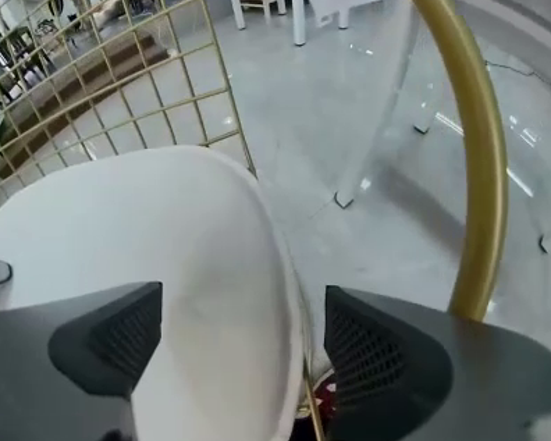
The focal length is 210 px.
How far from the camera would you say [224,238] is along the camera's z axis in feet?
0.45

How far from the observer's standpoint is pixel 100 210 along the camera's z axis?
158mm

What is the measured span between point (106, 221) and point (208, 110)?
36.71 inches

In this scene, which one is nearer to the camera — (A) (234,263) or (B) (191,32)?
(A) (234,263)

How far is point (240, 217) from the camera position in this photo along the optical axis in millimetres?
139

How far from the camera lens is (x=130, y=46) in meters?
1.11

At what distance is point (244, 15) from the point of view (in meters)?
1.48

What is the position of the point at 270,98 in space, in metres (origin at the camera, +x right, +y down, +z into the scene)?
(-0.011, -0.573, 0.892)

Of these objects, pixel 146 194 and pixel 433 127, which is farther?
pixel 433 127

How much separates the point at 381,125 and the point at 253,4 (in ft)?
7.19

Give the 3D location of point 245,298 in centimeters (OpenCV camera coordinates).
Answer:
(-1.6, 4.5, 11.9)

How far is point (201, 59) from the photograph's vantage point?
114.3 centimetres

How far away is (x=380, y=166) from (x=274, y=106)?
1.708 feet

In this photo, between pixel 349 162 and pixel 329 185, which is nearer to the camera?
pixel 349 162

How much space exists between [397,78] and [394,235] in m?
0.46

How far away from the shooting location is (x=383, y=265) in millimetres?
573

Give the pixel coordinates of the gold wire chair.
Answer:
(477, 157)

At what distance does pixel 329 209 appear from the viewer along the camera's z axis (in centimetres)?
65.4
